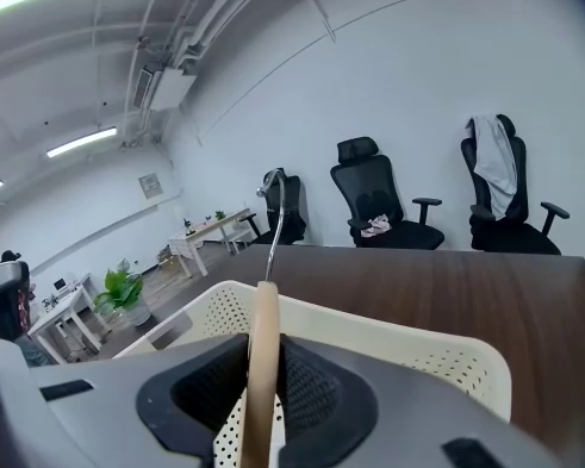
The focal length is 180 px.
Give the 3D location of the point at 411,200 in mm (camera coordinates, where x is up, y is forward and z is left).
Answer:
(290, 1426, -1015)

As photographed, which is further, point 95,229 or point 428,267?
point 95,229

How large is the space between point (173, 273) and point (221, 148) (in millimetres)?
2463

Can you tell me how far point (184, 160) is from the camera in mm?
3347

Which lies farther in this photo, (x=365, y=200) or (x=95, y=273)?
(x=95, y=273)

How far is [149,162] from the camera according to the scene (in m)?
3.433

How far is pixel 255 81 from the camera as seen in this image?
1.728 metres

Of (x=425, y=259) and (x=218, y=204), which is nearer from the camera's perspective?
(x=425, y=259)

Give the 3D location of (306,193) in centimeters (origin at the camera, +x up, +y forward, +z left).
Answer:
(45.7, 202.9, -16.5)

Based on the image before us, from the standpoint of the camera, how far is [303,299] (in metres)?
0.413

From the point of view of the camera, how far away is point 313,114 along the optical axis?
62.82 inches

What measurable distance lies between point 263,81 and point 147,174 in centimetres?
361.2

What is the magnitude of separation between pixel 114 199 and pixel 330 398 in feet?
15.965

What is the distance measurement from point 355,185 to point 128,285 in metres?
1.525

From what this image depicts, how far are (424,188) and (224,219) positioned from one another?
208.8 cm

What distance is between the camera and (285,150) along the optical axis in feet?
6.384

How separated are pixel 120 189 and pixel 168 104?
7.487 feet

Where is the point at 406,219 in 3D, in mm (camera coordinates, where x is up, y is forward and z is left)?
(135, 1505, -1015)

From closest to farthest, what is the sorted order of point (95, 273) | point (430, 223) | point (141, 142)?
point (430, 223) < point (95, 273) < point (141, 142)

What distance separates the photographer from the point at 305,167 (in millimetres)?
1904

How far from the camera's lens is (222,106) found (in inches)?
85.06

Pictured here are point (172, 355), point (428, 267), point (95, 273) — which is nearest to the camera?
point (172, 355)

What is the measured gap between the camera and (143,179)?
333.4cm
